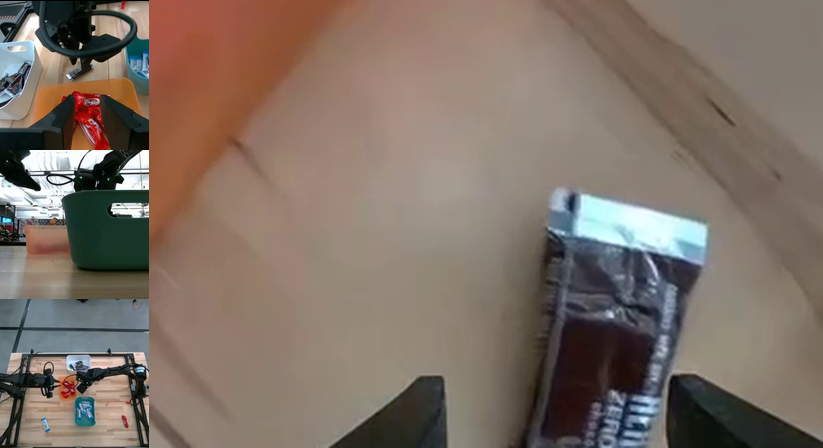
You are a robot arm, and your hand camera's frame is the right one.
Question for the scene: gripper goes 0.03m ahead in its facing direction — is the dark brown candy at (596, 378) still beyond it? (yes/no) no
